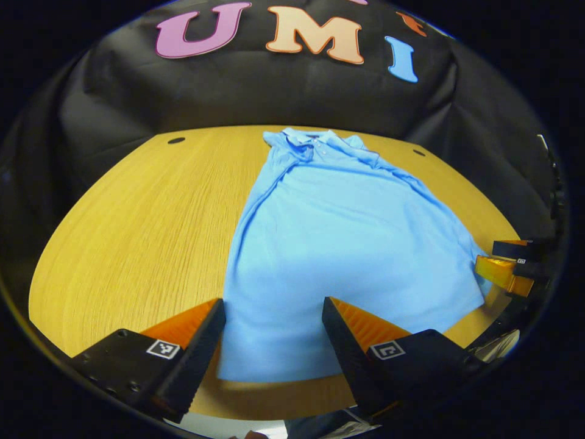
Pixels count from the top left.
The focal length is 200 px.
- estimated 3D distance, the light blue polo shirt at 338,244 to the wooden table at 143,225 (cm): 24.0
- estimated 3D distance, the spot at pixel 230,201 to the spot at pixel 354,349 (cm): 23.1
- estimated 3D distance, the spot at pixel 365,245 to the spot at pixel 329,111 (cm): 58.6
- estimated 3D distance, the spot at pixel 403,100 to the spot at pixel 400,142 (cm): 20.6
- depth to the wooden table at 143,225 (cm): 19.6
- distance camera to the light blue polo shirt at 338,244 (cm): 20.2
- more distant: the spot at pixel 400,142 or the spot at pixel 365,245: spot at pixel 400,142
